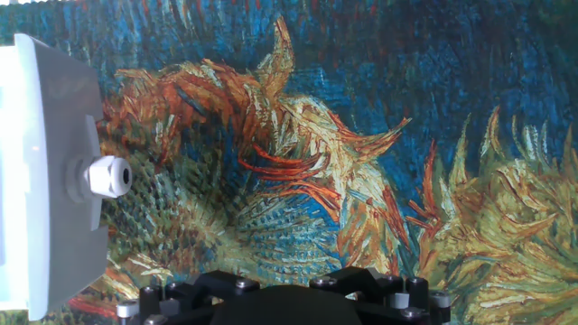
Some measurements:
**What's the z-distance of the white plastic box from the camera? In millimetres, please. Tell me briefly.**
Depth: 245 mm.

